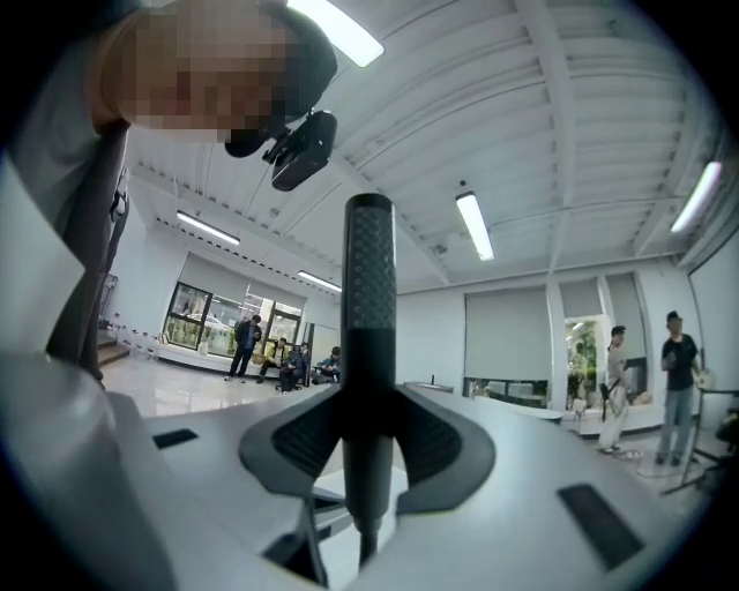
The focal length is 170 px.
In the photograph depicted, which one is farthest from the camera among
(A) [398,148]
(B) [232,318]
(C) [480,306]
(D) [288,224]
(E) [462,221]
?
(B) [232,318]

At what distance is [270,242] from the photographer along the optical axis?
254.4 centimetres

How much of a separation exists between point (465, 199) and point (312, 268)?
10.762 ft

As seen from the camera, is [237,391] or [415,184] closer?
[415,184]

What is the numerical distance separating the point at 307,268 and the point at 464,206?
11.119 ft

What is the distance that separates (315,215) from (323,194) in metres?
0.403

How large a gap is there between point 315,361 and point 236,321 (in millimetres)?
2289

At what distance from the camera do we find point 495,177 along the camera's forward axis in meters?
1.247

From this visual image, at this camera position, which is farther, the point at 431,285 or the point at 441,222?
the point at 431,285

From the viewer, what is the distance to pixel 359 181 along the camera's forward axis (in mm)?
1507

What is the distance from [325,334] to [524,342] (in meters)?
4.533

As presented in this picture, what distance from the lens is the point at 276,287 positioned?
4404 millimetres

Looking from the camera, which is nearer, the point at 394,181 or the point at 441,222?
the point at 394,181

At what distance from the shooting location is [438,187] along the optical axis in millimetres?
1535

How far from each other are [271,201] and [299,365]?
3255 mm

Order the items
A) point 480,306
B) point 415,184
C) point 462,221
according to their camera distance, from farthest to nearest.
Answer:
1. point 480,306
2. point 462,221
3. point 415,184

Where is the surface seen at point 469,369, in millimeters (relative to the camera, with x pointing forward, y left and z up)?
(2696, -1705, -1265)

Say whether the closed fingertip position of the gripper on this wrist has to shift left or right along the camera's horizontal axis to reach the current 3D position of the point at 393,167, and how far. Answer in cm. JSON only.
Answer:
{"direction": "right", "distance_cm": 20.6}

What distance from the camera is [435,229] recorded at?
6.988ft

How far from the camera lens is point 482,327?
277.5cm

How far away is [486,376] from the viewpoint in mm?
2478

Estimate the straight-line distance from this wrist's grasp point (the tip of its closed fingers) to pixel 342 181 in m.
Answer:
1.799

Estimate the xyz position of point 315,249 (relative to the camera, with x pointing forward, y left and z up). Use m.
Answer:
(3.002, 1.016, 0.867)

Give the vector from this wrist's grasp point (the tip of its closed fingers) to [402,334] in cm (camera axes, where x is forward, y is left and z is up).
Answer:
(362.6, -67.1, -74.4)

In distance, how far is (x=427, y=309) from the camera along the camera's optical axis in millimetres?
3532

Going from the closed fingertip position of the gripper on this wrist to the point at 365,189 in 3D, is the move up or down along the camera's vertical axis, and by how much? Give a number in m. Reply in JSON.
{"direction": "up", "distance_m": 1.126}

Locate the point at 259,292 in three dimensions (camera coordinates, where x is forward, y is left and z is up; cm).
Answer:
(408.9, 294.9, 13.7)
